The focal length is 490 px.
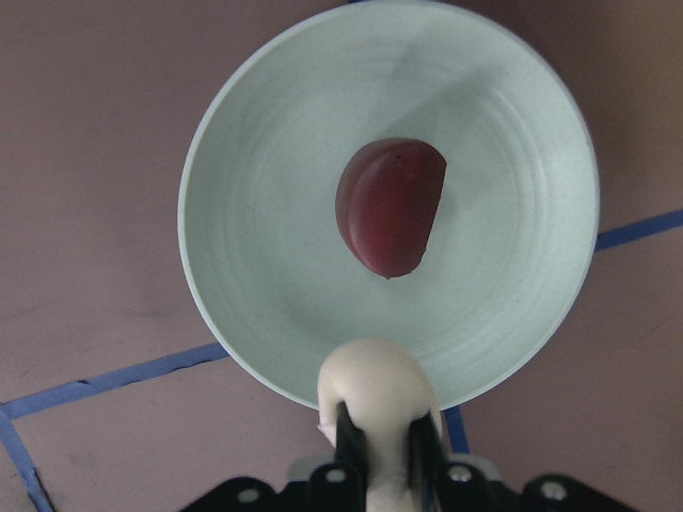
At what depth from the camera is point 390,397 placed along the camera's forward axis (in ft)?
0.483

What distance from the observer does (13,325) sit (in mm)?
250

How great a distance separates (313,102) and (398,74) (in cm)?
4.2

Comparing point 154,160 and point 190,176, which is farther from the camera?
point 154,160

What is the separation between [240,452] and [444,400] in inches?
4.74

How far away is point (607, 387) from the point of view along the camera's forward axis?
296 mm

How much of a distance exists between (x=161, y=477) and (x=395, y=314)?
0.537 feet

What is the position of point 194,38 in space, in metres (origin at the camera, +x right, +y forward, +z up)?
(-0.068, 0.223, 0.098)

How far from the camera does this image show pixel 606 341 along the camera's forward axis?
0.287m

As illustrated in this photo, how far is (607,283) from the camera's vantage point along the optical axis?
0.277 meters

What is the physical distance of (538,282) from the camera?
258 mm

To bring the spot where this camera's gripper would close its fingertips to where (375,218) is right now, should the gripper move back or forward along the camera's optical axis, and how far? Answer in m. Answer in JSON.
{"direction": "forward", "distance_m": 0.052}

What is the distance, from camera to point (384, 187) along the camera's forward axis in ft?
0.686

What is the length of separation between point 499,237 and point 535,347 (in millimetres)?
59

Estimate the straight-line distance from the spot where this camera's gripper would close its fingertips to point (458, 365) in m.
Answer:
0.115

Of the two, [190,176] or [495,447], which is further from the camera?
[495,447]

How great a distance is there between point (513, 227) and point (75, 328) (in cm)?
23.3

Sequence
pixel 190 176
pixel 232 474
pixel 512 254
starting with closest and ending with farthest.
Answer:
pixel 190 176 → pixel 512 254 → pixel 232 474

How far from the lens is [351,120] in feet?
0.776

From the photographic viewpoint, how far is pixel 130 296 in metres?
0.252

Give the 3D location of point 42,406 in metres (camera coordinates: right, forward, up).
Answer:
(-0.163, 0.263, -0.081)

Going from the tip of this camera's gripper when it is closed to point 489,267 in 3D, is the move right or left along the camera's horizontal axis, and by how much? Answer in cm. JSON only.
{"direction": "right", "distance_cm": 6.5}

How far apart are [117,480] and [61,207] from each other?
157 millimetres

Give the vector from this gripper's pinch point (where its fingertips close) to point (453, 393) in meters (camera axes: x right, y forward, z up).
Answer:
(0.044, 0.098, -0.014)

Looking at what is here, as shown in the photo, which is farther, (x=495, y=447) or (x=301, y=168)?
(x=495, y=447)

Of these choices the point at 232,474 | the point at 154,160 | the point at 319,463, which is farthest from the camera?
the point at 232,474

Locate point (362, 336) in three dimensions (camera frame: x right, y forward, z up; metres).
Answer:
(0.009, 0.265, -0.044)
